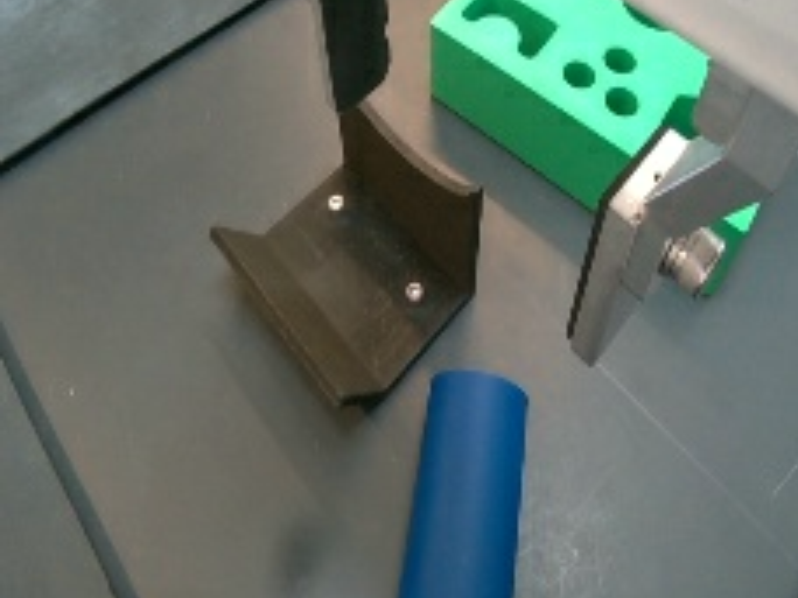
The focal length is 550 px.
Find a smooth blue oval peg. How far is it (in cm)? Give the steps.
Pixel: (456, 592)
Opposite edges: (415, 509), (515, 525)
Size in pixels = sqrt((515 - 415)^2 + (525 - 509)^2) = 101 px
True size ≈ 4.7 cm
Depth = focal length * true size / size in pixels = 550 * 4.7 / 101 = 25.6 cm
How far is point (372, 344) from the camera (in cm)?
32.1
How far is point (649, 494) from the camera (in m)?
0.290
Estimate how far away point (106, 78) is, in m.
0.411
